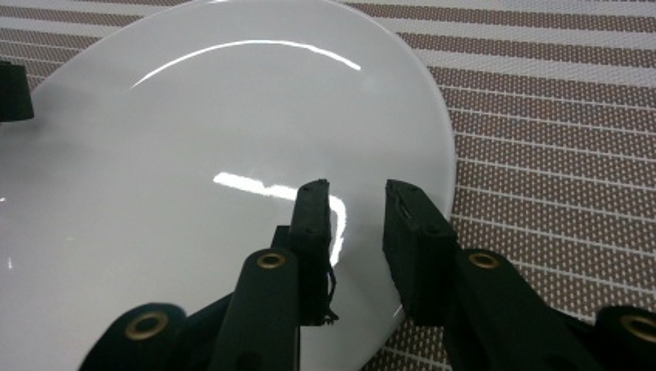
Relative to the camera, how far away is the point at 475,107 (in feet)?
0.48

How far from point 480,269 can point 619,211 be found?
3.61 inches

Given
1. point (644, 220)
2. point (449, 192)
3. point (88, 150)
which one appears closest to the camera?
point (449, 192)

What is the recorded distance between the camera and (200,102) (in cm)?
17.1

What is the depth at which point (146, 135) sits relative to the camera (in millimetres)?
166

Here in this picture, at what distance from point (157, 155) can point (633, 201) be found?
0.20m

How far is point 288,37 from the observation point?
0.17 meters

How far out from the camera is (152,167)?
0.16 meters

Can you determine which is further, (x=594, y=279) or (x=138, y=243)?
(x=138, y=243)

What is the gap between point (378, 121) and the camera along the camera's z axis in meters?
0.15

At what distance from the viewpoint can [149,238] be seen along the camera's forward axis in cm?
14.0

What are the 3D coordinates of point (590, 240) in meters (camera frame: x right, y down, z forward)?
(0.091, 0.019, 0.115)

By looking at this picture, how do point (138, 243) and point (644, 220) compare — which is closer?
point (644, 220)

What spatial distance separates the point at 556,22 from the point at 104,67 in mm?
232

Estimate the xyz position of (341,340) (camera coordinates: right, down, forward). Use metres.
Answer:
(0.003, 0.040, 0.085)

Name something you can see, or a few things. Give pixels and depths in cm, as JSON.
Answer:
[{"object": "plate", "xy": [192, 155], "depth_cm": 15.7}]

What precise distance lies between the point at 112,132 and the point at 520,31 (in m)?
0.21

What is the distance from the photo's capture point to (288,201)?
0.421 feet
